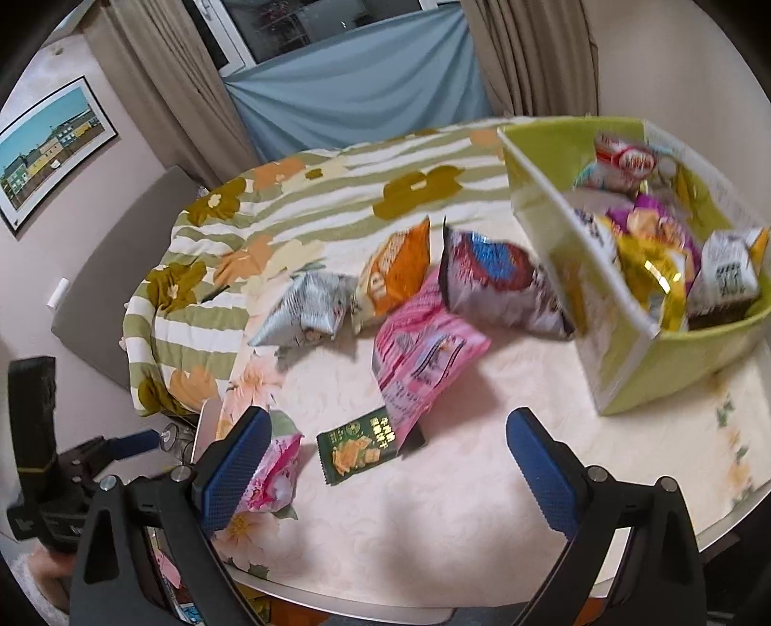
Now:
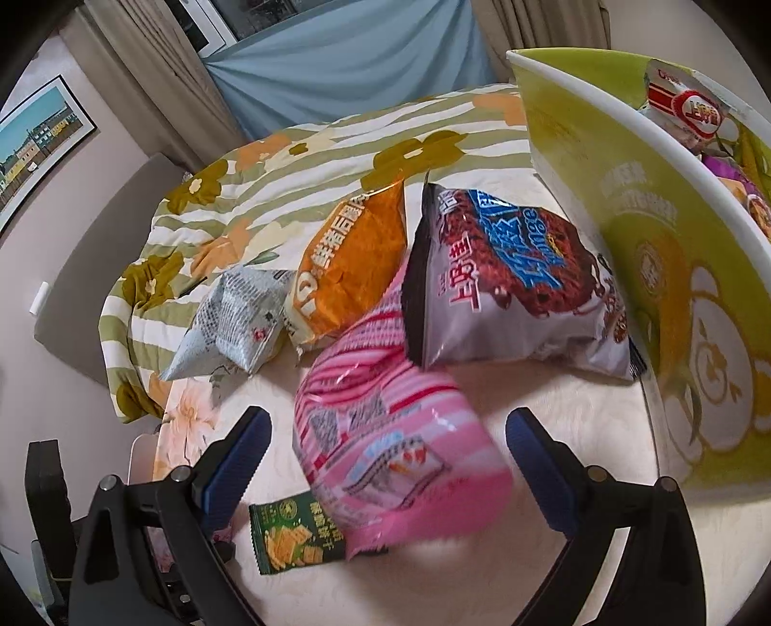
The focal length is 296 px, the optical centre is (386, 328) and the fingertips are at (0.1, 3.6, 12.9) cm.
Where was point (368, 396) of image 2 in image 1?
[424, 327]
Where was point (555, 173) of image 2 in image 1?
[524, 215]
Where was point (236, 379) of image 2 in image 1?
[300, 351]
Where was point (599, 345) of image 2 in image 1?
[539, 313]
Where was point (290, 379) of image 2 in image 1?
[347, 347]
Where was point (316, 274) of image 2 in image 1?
[383, 274]
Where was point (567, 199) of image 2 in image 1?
[529, 231]
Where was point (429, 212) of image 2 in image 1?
[447, 244]
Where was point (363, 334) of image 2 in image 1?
[419, 300]
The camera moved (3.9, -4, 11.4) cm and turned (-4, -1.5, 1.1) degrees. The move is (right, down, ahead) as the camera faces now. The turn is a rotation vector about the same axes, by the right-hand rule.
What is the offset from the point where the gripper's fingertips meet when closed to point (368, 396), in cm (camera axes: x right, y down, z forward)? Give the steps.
Same point in image 1: (424, 327)
Lens distortion: small
Without the rotation = (424, 327) rotated by (4, 1.5, -1.1) degrees = (432, 305)
Disparity in y = 305 − 396 = -91 px
Pixels from centre = 305 − 328 = -23 px
Depth = (focal length × move down − pixels from centre × move ahead) ÷ disparity = (296 × (-4) − (-23) × 11.4) ÷ (-91) = (-1184 − (-262.2)) ÷ (-91) = -921.8 ÷ (-91) = 10.1 cm
Right of the camera = (x − centre x) × depth ÷ focal length = (368 − 386) × 10.1 ÷ 296 = -0.6 cm
Down from the camera = (y − centre y) × depth ÷ focal length = (396 − 328) × 10.1 ÷ 296 = 2.3 cm
Offset = (right, down, depth) − fingertips = (-0.6, 2.3, 10.1) − (0.1, 3.6, 12.9) = (-0.7, -1.3, -2.8) cm
Is that point where the fingertips would close? no
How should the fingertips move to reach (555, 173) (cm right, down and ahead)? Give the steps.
Same point in image 1: (524, 215)
Lens distortion: too large to triangulate
Estimated depth ≈ 17.7 cm
Right of the camera ≈ 13.1 cm
Down from the camera ≈ -12.0 cm
Offset = (right, down, depth) − fingertips = (13.1, -12.0, 17.7) − (0.1, 3.6, 12.9) = (13.0, -15.6, 4.8) cm
Is that point where the fingertips would close? no
